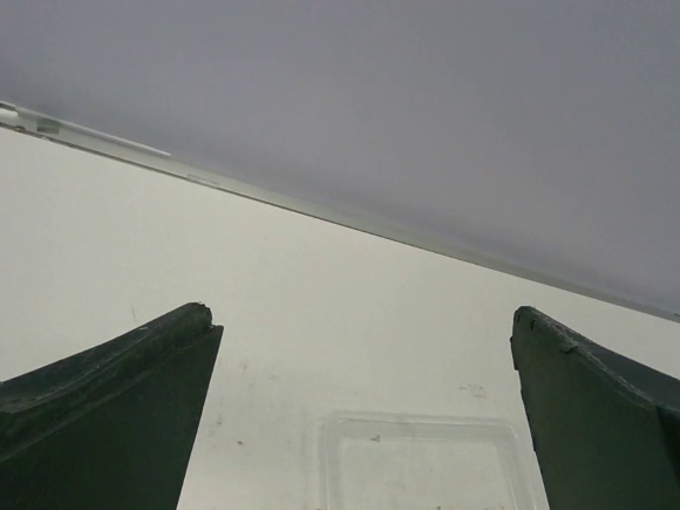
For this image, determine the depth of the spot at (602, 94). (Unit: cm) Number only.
55.3
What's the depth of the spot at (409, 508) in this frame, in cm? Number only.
49.3
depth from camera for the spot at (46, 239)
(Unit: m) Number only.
0.516
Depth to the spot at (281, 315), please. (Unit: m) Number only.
0.569
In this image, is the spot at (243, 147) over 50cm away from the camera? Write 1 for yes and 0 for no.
1
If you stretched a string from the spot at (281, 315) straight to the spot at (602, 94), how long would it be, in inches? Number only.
17.3
